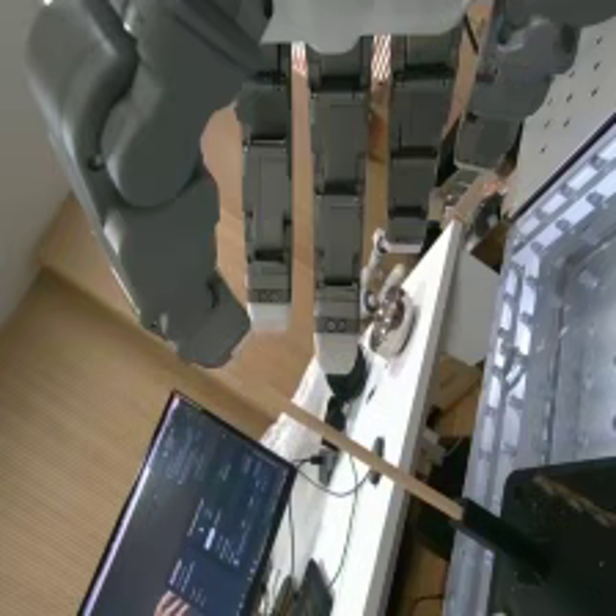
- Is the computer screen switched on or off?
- It is switched on.
- Depth to the surface at (53, 358), please. Roughly is fine.
- about 2.6 m
- I'm checking: the point @ (565, 515) further than 0.09 m from the camera? Return a boolean.
- true
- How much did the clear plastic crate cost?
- I can't tell its price from the photo.
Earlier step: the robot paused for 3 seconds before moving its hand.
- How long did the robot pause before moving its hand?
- 3 seconds
- I want to know how far the surface at (26, 361) is from the camera. Roughly is fine.
- about 2.5 m
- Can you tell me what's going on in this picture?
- A grey robotic hand reaches into view above a room with a long white table, a lit screen, a wooden-handled tool and a translucent plastic crate.
